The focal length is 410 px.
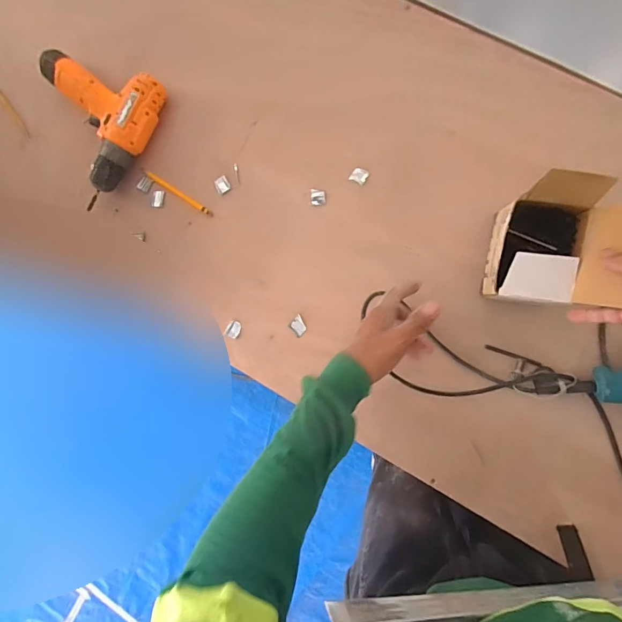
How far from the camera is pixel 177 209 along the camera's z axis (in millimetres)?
637

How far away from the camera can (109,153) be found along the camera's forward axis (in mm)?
595

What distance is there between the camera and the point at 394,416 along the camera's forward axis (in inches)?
23.30

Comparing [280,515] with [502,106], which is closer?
[280,515]

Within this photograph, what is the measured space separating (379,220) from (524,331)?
10.14 inches

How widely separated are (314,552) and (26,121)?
138.9cm

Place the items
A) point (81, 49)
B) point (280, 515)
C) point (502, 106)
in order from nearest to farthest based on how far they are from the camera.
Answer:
point (280, 515), point (502, 106), point (81, 49)

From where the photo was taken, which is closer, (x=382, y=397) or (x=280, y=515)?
(x=280, y=515)

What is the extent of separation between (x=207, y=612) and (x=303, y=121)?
605 mm

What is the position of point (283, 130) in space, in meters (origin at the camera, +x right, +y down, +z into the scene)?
(-0.041, -0.276, 0.620)

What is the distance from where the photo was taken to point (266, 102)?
0.623 meters

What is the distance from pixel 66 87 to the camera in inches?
24.10

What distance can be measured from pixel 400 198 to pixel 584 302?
10.72 inches

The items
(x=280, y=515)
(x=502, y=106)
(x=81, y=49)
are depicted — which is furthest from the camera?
(x=81, y=49)

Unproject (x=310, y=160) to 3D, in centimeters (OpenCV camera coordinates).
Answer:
(0.0, -22.8, 61.5)

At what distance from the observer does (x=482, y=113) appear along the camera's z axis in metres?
0.573

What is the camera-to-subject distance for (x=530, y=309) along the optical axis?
1.843 ft

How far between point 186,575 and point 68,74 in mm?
682

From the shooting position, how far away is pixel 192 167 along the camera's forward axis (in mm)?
630

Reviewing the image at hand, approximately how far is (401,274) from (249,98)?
0.359 metres

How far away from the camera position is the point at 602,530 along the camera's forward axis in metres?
0.557

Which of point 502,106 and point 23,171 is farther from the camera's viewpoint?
point 23,171

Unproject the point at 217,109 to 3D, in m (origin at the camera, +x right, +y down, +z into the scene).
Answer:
(-0.146, -0.315, 0.633)
